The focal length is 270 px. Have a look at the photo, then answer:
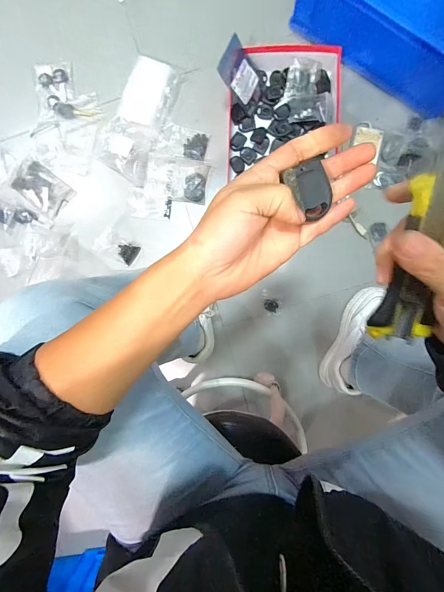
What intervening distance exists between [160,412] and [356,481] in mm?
244

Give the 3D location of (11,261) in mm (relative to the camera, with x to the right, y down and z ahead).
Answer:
(-513, -85, 669)

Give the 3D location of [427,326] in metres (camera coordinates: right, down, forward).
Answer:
(0.143, 0.021, 0.192)

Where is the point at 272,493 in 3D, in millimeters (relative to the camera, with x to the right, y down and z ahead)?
(60, 236, 328)

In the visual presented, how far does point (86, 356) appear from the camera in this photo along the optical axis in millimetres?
181

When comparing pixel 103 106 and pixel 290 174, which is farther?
pixel 103 106

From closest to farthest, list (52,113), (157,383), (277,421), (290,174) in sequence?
(290,174)
(157,383)
(277,421)
(52,113)

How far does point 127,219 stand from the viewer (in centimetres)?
64.2

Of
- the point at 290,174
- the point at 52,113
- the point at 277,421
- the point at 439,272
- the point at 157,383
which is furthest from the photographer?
the point at 52,113

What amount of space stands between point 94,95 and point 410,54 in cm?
68.2

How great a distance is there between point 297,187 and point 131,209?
544mm

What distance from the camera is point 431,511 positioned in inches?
10.45

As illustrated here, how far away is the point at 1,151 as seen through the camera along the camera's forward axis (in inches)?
26.31

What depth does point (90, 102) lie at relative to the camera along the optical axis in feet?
2.095

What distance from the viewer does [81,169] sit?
2.160ft

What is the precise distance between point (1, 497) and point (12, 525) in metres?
0.016

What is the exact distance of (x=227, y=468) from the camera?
0.360 m

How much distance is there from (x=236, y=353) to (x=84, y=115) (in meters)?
0.673

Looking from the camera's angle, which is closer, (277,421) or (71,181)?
(277,421)

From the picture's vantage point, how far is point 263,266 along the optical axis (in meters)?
0.197

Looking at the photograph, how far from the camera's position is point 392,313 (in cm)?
19.8

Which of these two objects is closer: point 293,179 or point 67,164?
point 293,179

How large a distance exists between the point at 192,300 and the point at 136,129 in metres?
0.611
